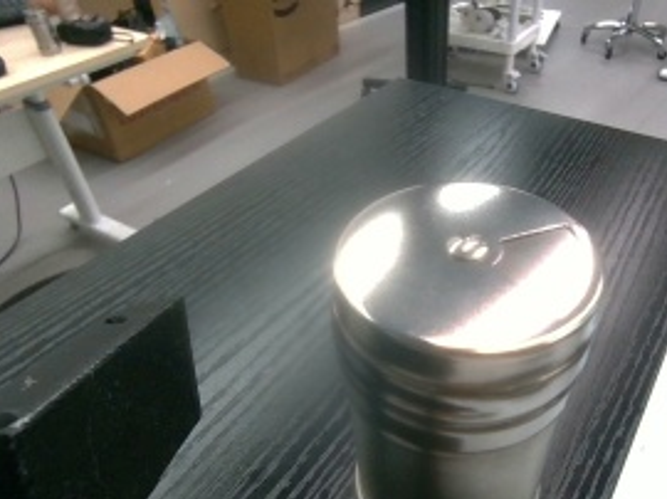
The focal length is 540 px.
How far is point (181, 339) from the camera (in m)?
0.085
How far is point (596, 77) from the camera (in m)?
2.546
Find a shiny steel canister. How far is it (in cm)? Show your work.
Position in the image: (470, 275)
Endpoints: (352, 379), (574, 379)
Size in pixels = 574 - 352 = 222 px
True size: about 3.2 cm
Distance from the camera = focal length * true size / size in pixels = 540 * 3.2 / 222 = 7.8 cm
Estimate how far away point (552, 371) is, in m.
0.073
